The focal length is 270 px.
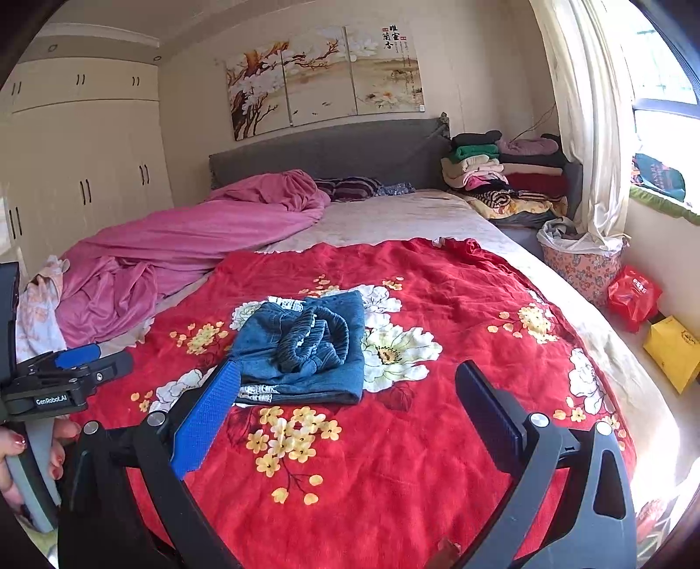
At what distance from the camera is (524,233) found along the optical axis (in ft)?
4.53

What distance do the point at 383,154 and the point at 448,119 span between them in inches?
25.81

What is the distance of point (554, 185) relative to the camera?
1.30 meters

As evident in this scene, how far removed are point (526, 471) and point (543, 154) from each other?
6.822ft

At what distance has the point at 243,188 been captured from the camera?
3.920ft

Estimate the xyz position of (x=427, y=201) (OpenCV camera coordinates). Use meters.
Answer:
(0.463, -0.503, 1.458)

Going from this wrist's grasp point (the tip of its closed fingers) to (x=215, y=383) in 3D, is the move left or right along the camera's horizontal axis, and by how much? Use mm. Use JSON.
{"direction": "left", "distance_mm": 52}

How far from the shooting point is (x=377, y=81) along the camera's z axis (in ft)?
5.98

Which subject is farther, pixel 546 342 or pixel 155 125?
pixel 155 125

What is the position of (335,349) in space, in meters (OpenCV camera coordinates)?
(-0.017, 0.084, 0.362)

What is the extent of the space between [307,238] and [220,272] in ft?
1.27

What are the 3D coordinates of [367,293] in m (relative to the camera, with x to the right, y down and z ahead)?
(0.039, 0.011, 0.521)

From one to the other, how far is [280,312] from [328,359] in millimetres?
128

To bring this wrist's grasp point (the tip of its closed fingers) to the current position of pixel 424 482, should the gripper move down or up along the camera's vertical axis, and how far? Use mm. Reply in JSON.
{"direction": "down", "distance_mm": 138}

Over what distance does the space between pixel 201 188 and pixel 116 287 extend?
7.590 feet

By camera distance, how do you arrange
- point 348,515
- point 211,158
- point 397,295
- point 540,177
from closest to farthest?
point 348,515 → point 397,295 → point 540,177 → point 211,158

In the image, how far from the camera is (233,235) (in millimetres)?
861

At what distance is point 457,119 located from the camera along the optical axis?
1.89m

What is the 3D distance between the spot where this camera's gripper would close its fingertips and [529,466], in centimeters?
9.6

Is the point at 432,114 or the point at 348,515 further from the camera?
the point at 432,114

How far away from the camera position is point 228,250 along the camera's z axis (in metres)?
0.84

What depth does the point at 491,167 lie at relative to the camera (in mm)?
1447

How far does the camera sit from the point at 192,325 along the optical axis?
18.92 inches

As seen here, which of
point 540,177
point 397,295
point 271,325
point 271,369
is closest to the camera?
point 271,369

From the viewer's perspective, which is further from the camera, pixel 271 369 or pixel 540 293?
pixel 540 293

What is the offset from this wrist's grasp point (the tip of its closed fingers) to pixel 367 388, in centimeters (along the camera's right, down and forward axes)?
(2.2, 8.2, 17.1)

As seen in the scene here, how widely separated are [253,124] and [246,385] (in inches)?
101.08
